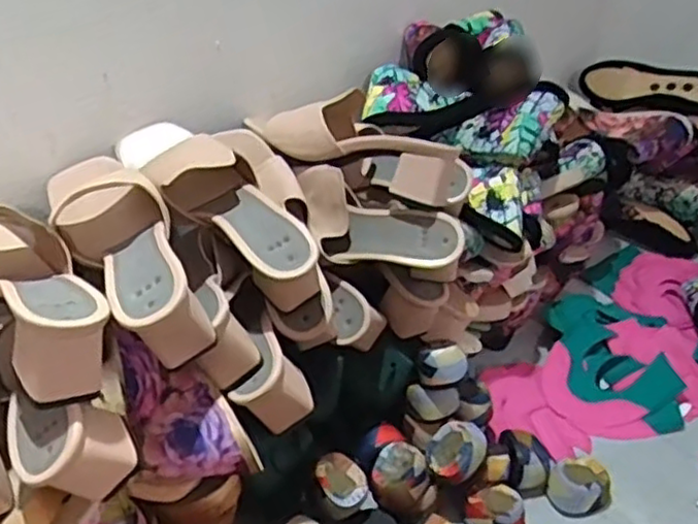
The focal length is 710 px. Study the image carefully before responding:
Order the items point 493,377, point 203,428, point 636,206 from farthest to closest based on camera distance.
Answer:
point 636,206 → point 493,377 → point 203,428

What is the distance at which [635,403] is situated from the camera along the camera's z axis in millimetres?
853

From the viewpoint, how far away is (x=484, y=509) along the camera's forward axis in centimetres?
69.7

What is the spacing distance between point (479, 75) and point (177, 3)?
0.381 metres

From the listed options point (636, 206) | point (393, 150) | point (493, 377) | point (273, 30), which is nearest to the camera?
point (393, 150)

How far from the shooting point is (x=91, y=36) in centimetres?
63.3

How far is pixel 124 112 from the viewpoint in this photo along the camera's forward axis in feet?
2.226

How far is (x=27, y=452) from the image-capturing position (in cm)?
46.3

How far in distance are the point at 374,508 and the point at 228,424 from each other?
24.0 centimetres

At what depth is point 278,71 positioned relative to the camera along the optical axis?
0.812 meters

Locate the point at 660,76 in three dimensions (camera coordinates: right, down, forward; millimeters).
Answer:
(542, -322, 1232)

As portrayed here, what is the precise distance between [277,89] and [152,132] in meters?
0.185

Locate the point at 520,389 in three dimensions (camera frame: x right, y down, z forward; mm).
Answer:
(212, 157, 874)

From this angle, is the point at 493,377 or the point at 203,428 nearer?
the point at 203,428

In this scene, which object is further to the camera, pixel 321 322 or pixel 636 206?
pixel 636 206

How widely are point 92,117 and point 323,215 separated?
0.235 metres

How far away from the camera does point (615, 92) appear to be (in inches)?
50.33

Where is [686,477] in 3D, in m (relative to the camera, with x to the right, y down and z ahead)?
(0.366, 0.234, 0.769)

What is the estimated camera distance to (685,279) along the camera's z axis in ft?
3.492

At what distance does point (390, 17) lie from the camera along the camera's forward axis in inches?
35.22

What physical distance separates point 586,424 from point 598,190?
1.147 ft

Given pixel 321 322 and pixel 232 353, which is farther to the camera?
pixel 321 322

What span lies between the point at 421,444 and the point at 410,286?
17.2cm
